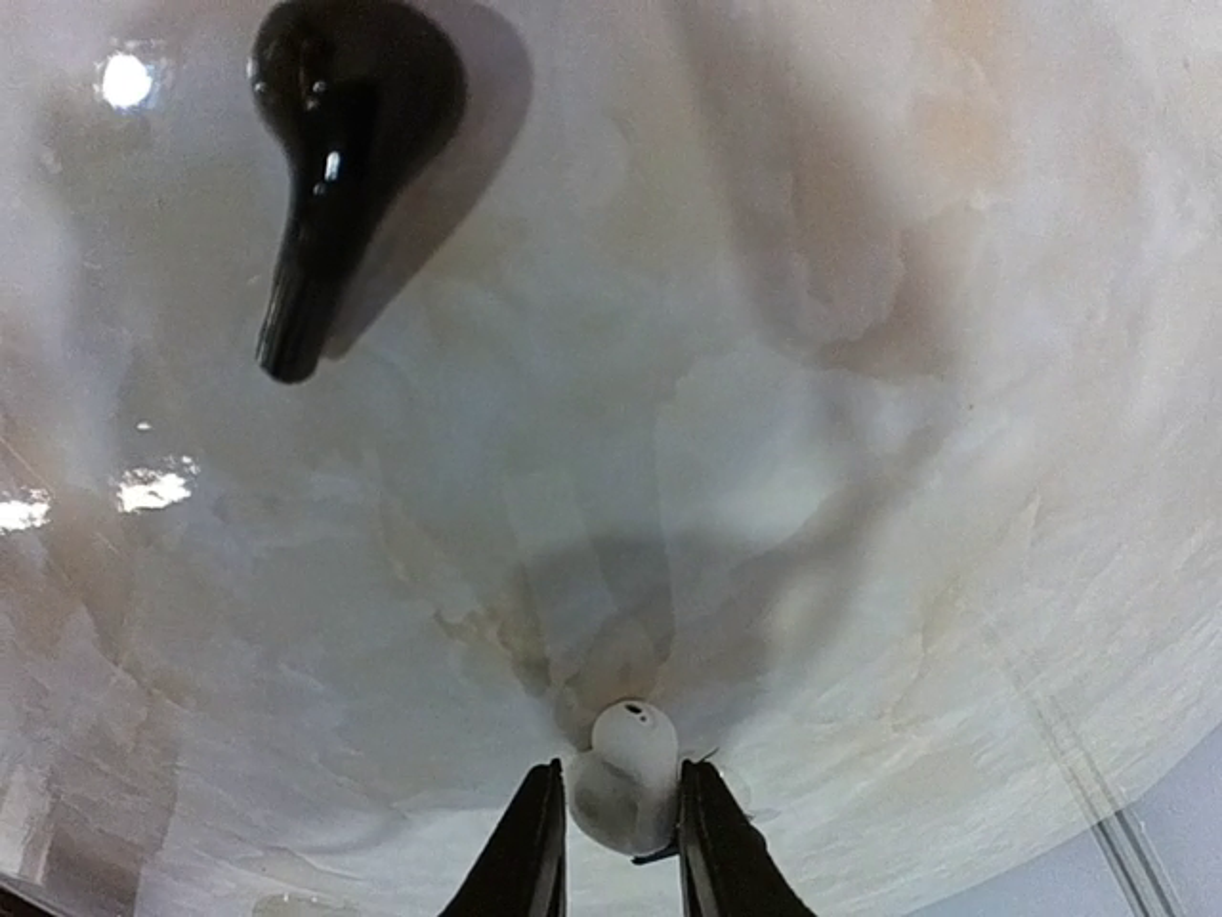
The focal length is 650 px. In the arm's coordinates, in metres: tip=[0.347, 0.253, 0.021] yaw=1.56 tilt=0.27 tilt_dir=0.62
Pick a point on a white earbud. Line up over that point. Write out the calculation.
White earbud: pixel (623, 772)
Where the gripper would land: (621, 792)
Error right in the picture: about 0.000 m
Error up in the picture: about 0.007 m
Picture right, in the arm's axes = (cos(yaw), sin(yaw)) = (cos(1.56), sin(1.56)) = (0.011, 1.000)
Picture up, in the arm's axes = (-sin(yaw), cos(yaw)) = (-1.000, 0.011)
Move = error right * picture right + error up * picture up = 0.000 * (0.011, 1.000) + 0.007 * (-1.000, 0.011) = (-0.007, 0.000) m
Goal = tip + move = (0.347, 0.253) + (-0.007, 0.000) = (0.340, 0.253) m
Distance to move = sqrt((-0.007)^2 + 0.000^2) = 0.007 m
Lined up already (within 0.02 m)? 0.007 < 0.02, so yes
